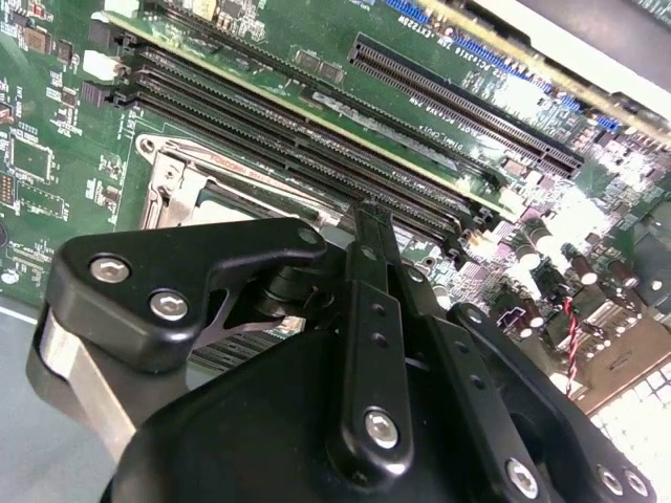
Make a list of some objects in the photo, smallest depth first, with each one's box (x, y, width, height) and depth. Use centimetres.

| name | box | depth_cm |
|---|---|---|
| black expansion slot | [349, 34, 235, 143] | 13.4 |
| black expansion slot | [143, 0, 358, 189] | 13.4 |
| green motherboard | [0, 0, 670, 307] | 13.9 |
| black expansion slot | [136, 46, 337, 174] | 14.6 |
| black memory slot | [114, 90, 339, 153] | 15.5 |
| cylindrical capacitor | [526, 221, 32, 34] | 16.5 |
| cylindrical capacitor | [515, 242, 26, 28] | 16.8 |
| cylindrical capacitor | [608, 260, 32, 28] | 17.0 |
| cylindrical capacitor | [570, 254, 28, 32] | 17.2 |
| cylindrical capacitor | [522, 298, 23, 30] | 17.9 |
| cylindrical capacitor | [433, 285, 19, 25] | 18.3 |
| cylindrical capacitor | [514, 316, 20, 22] | 18.5 |

